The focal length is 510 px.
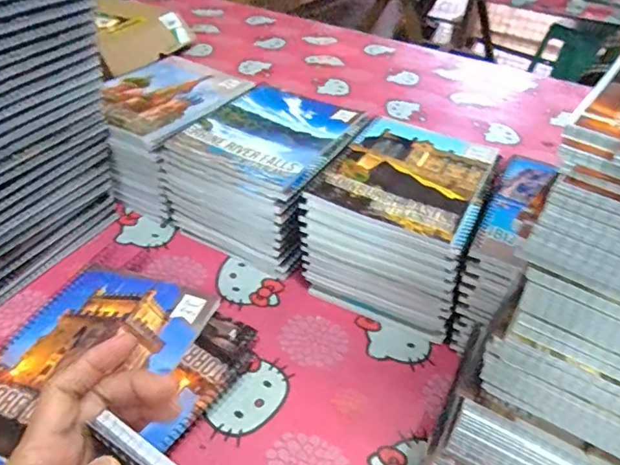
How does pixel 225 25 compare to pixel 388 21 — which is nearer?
pixel 225 25

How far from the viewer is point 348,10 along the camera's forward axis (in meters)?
2.54

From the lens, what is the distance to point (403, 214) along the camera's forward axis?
47.4 centimetres

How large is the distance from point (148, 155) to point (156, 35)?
53.5cm

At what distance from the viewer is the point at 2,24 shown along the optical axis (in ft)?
1.35

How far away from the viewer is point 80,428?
0.26 meters

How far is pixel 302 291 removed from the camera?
55.1 centimetres

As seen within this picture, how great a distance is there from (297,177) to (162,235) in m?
0.20

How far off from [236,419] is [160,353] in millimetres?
87

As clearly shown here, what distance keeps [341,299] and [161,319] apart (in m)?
0.19

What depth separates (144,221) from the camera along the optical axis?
0.63 m

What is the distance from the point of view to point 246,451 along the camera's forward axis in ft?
1.34

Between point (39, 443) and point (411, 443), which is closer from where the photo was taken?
point (39, 443)

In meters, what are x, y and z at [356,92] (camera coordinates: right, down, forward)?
(0.088, -0.266, 0.977)

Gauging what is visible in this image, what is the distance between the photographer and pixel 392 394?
0.46 metres

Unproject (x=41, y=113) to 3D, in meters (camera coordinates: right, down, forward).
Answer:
(-0.254, -0.112, 0.484)

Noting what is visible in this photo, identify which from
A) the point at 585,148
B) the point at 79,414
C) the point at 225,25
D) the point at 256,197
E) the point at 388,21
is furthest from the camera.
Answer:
the point at 388,21

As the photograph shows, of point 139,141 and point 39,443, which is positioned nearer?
point 39,443

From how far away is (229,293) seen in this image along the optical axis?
0.54m

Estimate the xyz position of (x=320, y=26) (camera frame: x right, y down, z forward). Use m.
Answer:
(0.025, -0.505, 1.264)

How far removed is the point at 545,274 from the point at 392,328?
27.1 centimetres

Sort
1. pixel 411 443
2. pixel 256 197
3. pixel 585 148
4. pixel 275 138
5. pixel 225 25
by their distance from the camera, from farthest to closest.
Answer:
pixel 225 25 > pixel 275 138 > pixel 256 197 > pixel 411 443 > pixel 585 148

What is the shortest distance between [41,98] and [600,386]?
497 mm
